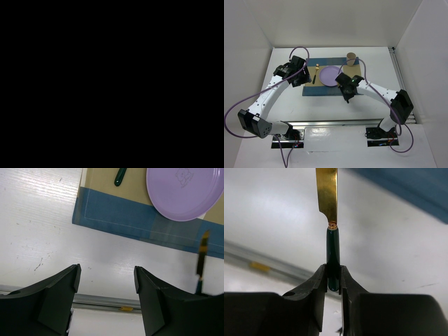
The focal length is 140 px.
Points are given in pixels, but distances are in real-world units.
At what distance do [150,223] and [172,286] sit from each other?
0.907 feet

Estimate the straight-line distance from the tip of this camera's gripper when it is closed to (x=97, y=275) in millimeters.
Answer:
230

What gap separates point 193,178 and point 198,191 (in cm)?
3.4

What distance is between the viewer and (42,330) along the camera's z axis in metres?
0.079

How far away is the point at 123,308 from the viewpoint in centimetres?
42.8

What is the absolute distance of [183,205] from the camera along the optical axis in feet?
1.117

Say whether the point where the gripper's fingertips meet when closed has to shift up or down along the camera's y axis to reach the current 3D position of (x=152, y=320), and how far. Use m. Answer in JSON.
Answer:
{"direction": "down", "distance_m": 0.028}

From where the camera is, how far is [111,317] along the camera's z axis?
0.423m

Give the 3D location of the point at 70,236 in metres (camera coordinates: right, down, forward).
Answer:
(-0.097, -0.040, 0.324)

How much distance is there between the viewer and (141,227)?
1.127 feet

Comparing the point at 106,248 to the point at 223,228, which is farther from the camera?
the point at 223,228

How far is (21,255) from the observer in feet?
1.049

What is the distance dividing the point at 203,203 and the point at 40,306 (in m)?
0.415

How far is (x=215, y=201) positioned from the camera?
0.330 metres

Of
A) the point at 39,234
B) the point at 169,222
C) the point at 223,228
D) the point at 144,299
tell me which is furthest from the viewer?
the point at 223,228

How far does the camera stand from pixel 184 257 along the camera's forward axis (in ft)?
1.307

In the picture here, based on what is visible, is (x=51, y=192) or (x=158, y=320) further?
(x=51, y=192)

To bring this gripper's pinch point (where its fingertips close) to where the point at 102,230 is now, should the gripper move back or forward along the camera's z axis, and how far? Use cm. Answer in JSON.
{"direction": "forward", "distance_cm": 18.0}

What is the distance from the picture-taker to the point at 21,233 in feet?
0.994

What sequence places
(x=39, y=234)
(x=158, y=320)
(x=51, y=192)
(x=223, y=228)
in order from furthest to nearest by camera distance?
(x=223, y=228), (x=39, y=234), (x=51, y=192), (x=158, y=320)

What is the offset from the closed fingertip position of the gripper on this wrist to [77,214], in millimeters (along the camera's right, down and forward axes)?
(-70, -103, 158)

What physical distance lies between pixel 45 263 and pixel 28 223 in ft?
0.332

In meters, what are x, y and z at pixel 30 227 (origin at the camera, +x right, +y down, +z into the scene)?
(-0.181, -0.057, 0.302)

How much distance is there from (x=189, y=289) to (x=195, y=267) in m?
0.079

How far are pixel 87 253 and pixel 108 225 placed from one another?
3.48 inches

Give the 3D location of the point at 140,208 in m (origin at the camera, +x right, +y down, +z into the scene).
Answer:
(0.068, -0.106, 0.326)

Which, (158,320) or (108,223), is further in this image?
(108,223)
